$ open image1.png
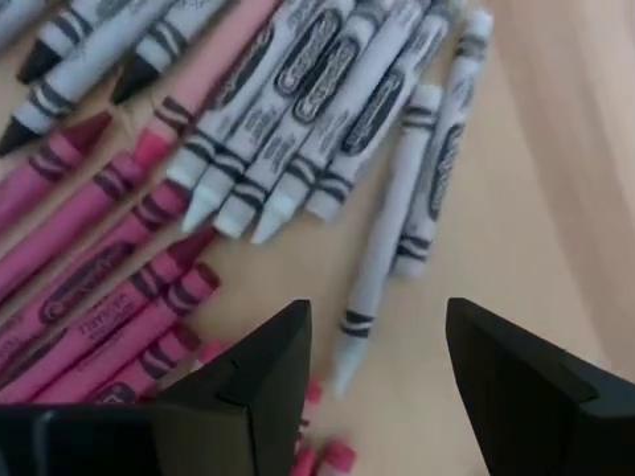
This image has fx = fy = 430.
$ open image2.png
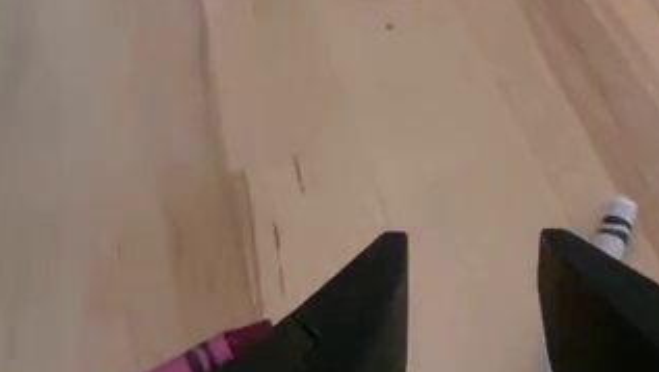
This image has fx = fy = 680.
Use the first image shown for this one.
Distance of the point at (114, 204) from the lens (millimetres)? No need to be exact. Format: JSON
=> {"estimate_mm": 119}
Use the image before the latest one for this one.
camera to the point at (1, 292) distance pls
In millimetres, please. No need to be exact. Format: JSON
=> {"estimate_mm": 113}
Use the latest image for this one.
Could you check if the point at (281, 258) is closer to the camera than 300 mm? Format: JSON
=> {"estimate": true}
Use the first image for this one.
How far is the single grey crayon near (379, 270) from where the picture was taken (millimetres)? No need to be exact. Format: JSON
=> {"estimate_mm": 126}
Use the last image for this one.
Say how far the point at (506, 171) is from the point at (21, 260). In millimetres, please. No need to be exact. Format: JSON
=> {"estimate_mm": 145}
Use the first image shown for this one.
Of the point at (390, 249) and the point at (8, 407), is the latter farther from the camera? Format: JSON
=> {"estimate": false}
